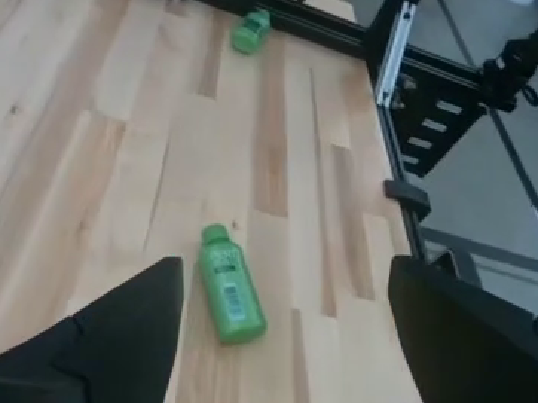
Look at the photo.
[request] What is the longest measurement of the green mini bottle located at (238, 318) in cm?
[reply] 10 cm.
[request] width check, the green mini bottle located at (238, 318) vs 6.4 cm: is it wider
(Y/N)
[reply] N.
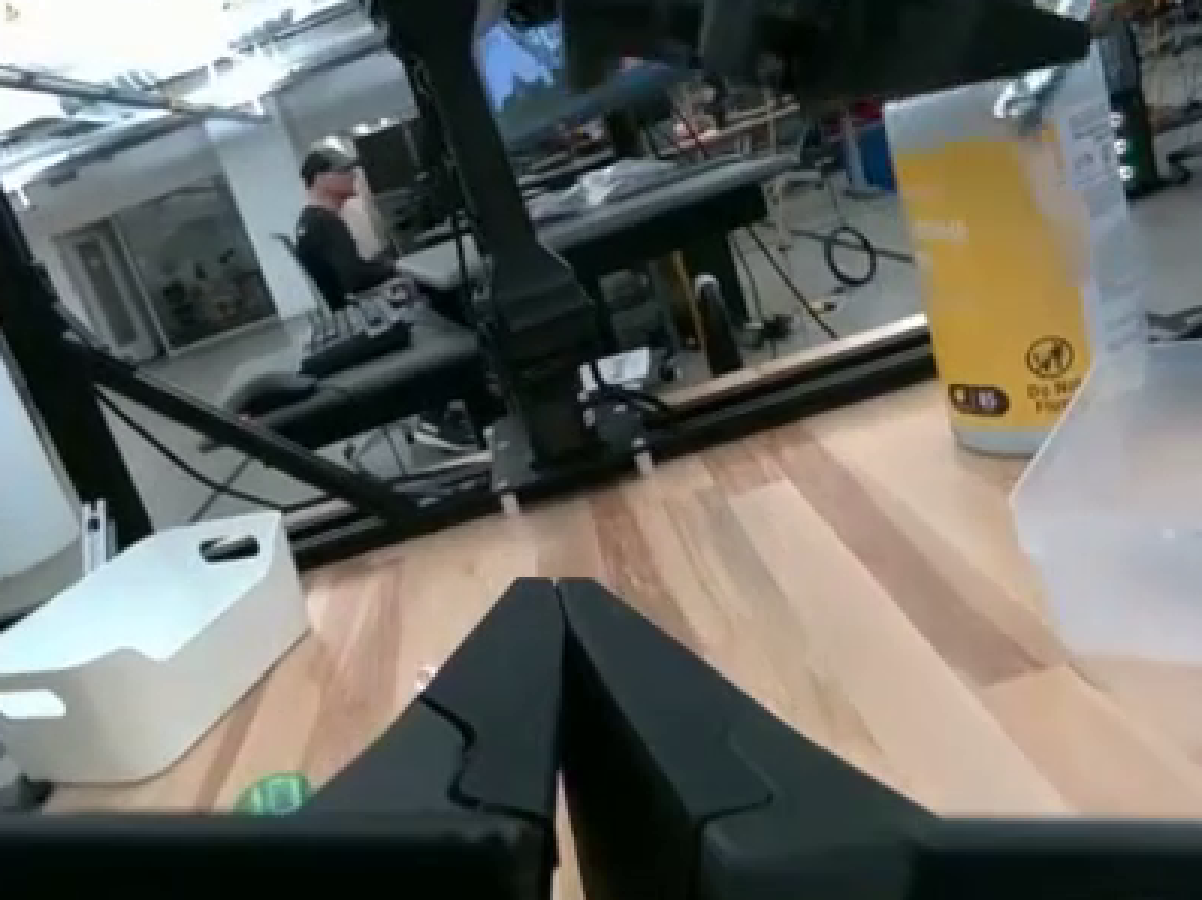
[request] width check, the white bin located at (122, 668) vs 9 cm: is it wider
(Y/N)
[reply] Y.
